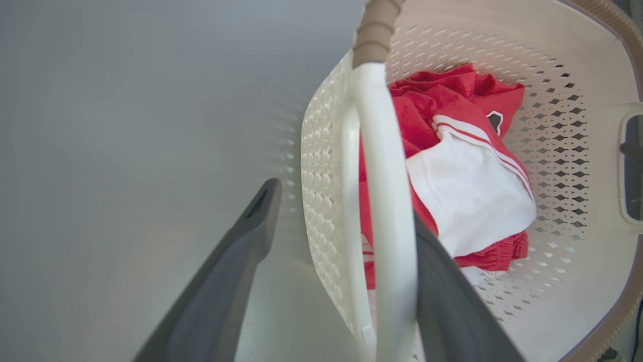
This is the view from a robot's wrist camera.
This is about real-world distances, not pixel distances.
- range the spot at column 211, row 171 to the spot at column 349, row 12: 7.8 in.
- camera proximity the spot at column 211, row 171 vs the spot at column 299, row 293: The spot at column 211, row 171.
- the spot at column 149, row 181 z-depth: 7.0 in.
- distance from camera to the spot at column 524, row 89: 8.3 in.
- depth of the spot at column 197, row 46: 7.4 in.
